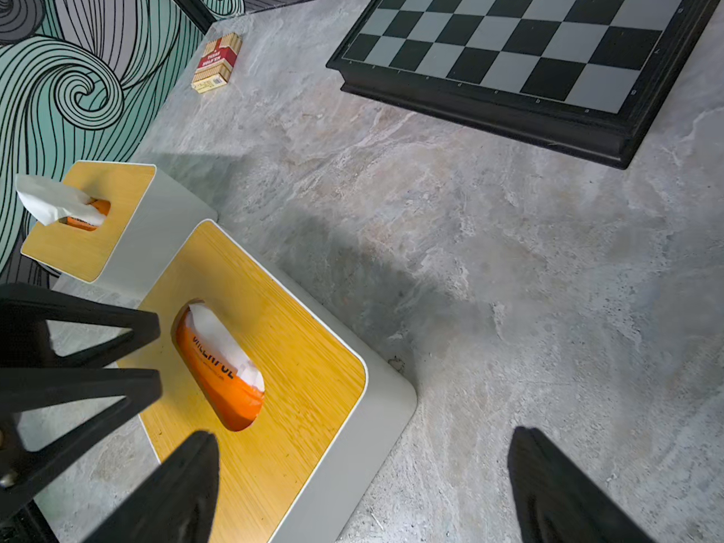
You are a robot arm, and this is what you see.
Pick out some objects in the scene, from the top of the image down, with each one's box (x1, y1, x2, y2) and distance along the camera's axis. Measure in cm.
small red yellow box: [192, 33, 241, 93]; 61.0 cm
light wooden object: [21, 160, 217, 298]; 40.0 cm

